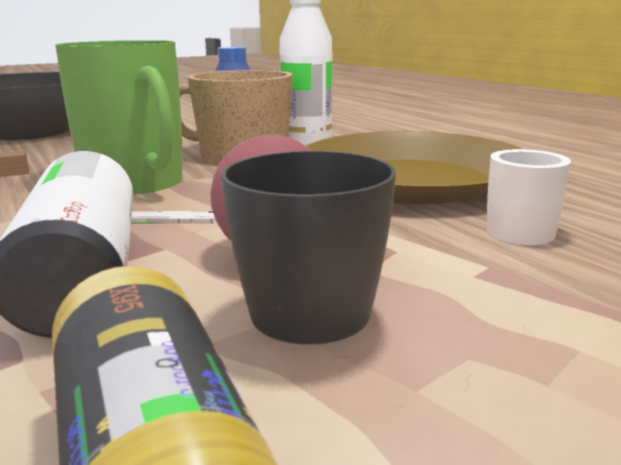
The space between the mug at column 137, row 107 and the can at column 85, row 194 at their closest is 5.4 cm.
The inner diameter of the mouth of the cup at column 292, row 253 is 6.8 cm.
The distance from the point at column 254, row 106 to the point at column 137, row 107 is 10.9 cm.
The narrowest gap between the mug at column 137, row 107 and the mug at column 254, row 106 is 2.6 cm.
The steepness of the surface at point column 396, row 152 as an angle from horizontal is 34 degrees.
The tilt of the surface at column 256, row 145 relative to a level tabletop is 22 degrees.
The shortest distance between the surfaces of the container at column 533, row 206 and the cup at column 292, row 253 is 10.5 cm.
